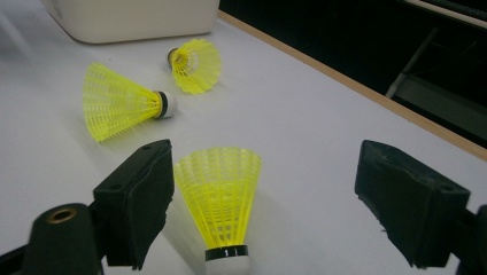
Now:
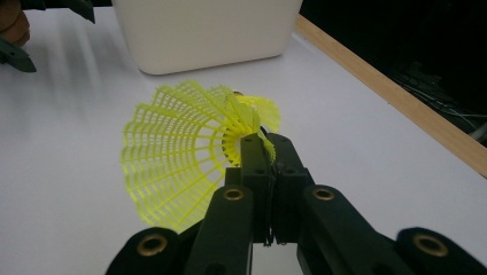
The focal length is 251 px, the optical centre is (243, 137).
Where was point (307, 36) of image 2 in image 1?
[230, 22]
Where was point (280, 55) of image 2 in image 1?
[210, 32]
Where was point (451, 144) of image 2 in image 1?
[352, 89]
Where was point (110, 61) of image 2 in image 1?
[39, 33]
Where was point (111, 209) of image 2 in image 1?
[72, 139]
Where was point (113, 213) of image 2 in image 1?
[74, 142]
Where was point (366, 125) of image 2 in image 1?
[289, 76]
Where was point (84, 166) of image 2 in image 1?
[31, 111]
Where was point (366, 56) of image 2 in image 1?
hidden
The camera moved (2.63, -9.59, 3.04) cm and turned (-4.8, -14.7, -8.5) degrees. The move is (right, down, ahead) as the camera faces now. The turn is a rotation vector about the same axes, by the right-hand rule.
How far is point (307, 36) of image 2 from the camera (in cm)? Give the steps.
In image 1: (230, 22)
Lens distortion: small
With the camera's turn undone = (230, 22) rotated by (4.8, 14.7, 8.5) degrees = (316, -4)
Shift in y = -4 - 36 = -40 px
Pixels from centre = -4 - 137 = -141 px
Depth = (focal length * move down - pixels from centre * move ahead) / shift = (251 * (-9.59) - (-141) * 3.04) / (-40) = (-2407.09 - (-428.64)) / (-40) = -1978.45 / (-40) = 49.5 cm
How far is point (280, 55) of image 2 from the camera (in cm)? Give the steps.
In image 1: (210, 32)
Lens distortion: small
With the camera's turn undone = (210, 32) rotated by (4.8, 14.7, 8.5) degrees = (293, 6)
Shift in y = 6 - 55 = -49 px
Pixels from centre = 6 - 137 = -131 px
Depth = (focal length * move down - pixels from centre * move ahead) / shift = (251 * (-9.59) - (-131) * 3.04) / (-49) = (-2407.09 - (-398.24)) / (-49) = -2008.85 / (-49) = 41.0 cm
